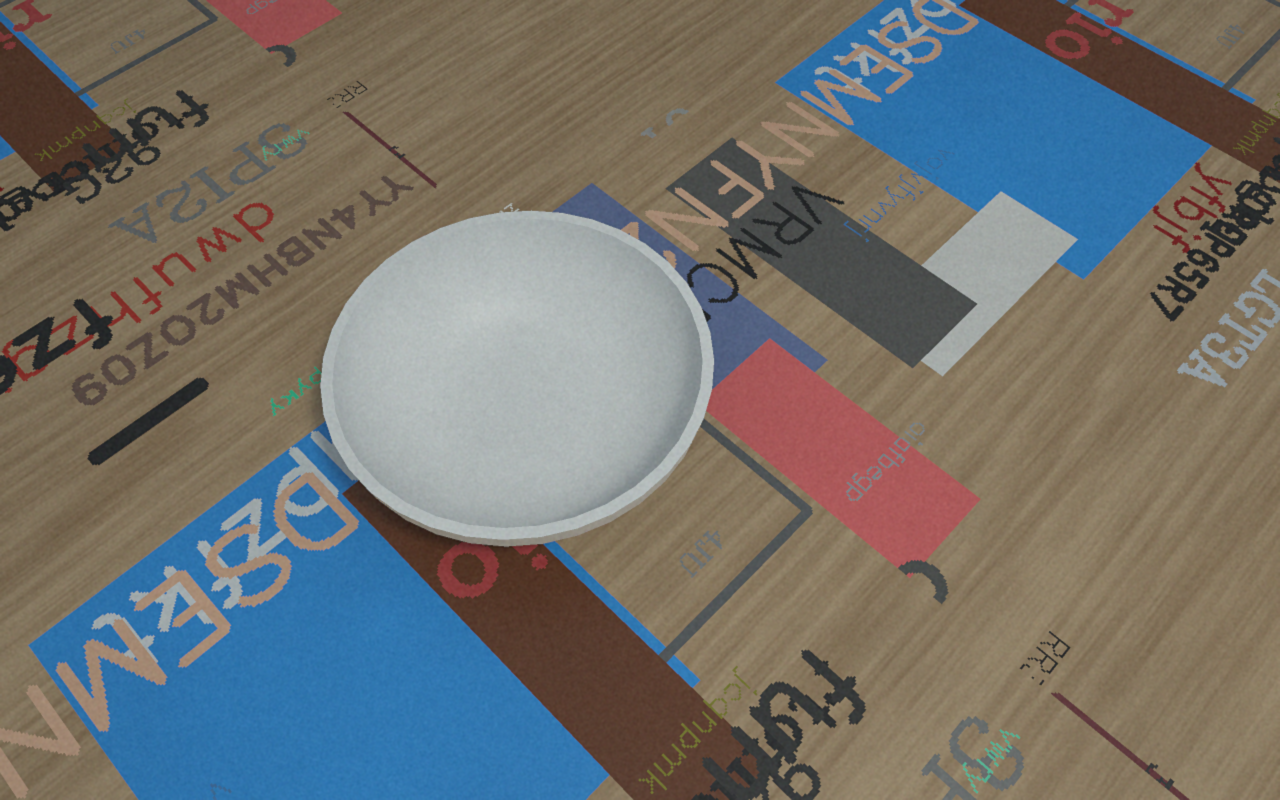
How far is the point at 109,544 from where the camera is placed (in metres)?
0.27

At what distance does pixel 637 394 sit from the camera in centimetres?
28.9

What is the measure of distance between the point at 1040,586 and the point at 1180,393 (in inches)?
3.14

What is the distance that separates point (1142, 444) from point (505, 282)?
0.19m

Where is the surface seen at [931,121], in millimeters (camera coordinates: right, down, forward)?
(102, -98, 354)

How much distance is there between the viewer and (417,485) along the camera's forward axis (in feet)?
0.88

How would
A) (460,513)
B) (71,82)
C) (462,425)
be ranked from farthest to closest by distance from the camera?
1. (71,82)
2. (462,425)
3. (460,513)

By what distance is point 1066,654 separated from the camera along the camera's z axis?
256 mm

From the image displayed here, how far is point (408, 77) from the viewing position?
0.37m

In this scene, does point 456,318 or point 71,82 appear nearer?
point 456,318

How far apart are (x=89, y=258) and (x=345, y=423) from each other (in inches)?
5.00

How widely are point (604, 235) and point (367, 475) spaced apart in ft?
0.31

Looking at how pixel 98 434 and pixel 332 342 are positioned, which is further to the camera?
pixel 98 434

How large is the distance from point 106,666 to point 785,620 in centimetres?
17.2

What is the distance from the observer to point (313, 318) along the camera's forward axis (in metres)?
0.31

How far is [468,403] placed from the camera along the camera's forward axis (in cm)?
29.0

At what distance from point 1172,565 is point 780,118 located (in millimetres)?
191

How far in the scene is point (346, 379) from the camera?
0.888ft

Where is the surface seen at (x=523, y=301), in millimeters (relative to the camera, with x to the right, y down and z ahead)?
(-35, -29, 303)

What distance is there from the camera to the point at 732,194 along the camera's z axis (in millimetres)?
337

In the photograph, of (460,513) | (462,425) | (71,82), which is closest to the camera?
(460,513)

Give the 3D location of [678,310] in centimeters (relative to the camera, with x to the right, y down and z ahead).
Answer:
(1.1, -2.5, 28.1)

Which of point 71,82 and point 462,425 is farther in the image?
point 71,82
